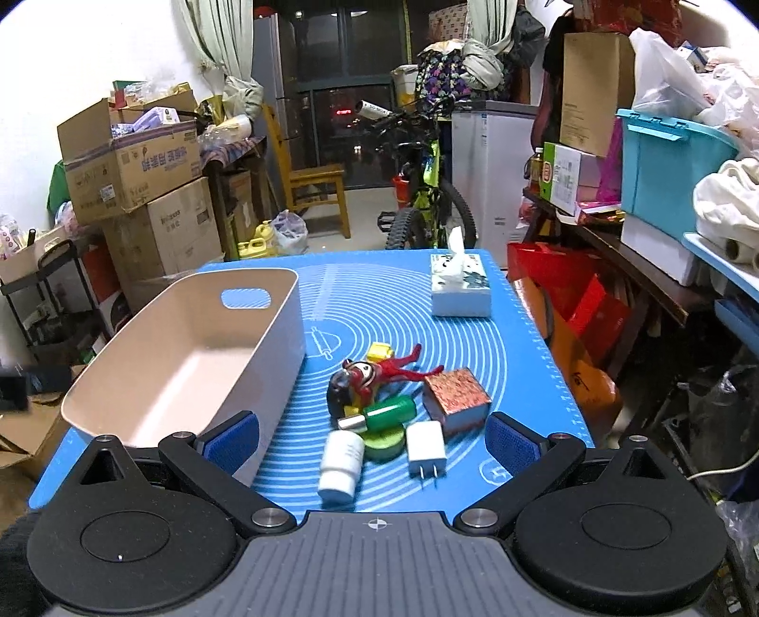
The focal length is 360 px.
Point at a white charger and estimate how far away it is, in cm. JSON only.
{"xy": [425, 449], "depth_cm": 31.4}
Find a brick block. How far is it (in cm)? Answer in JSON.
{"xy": [456, 397], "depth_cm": 34.7}
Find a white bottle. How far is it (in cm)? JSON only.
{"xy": [339, 463], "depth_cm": 29.1}
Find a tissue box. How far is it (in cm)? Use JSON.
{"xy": [460, 285], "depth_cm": 50.8}
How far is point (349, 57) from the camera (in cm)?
242.0
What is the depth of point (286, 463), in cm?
33.3
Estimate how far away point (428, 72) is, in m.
1.72
